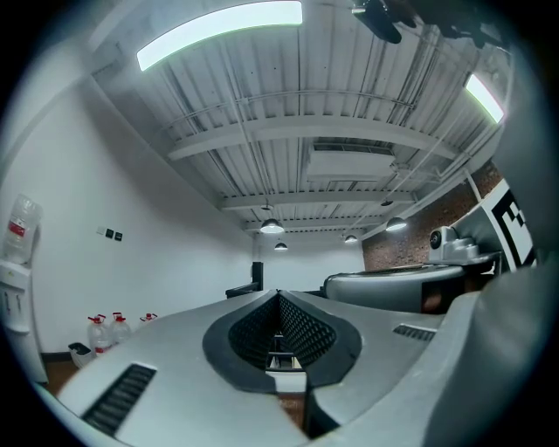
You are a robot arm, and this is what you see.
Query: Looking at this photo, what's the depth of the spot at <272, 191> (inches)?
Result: 122.2 in
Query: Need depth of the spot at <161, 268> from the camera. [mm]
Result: 1469 mm
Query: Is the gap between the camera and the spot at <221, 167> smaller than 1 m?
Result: No
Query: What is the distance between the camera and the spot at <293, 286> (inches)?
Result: 182.0 in
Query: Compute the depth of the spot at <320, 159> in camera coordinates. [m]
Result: 1.791 m
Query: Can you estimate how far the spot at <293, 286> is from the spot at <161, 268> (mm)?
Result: 4252 mm
